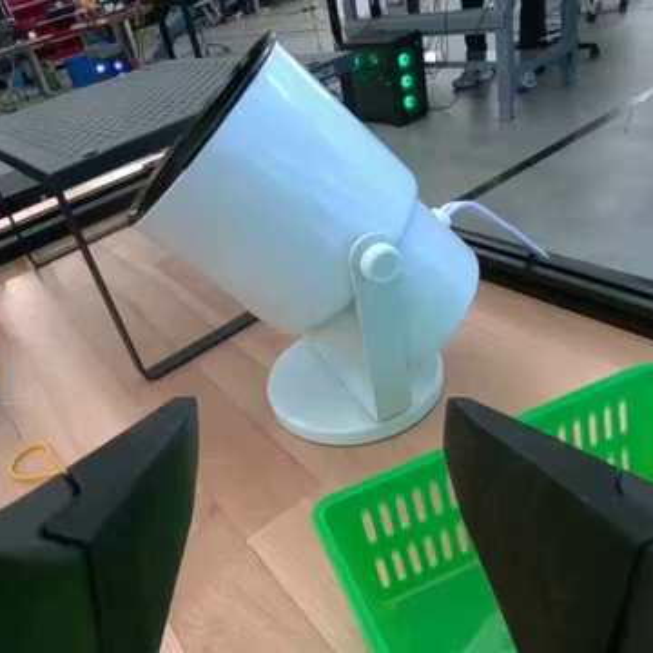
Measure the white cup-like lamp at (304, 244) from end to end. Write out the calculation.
True span: about 19.6 cm
Opposite edges: (203, 113), (430, 407)
Span in pixels = sqrt((430 - 203)^2 + (407 - 113)^2) = 371 px
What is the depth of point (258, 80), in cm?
22.5
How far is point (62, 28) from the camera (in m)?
3.895
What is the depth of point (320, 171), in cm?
23.6
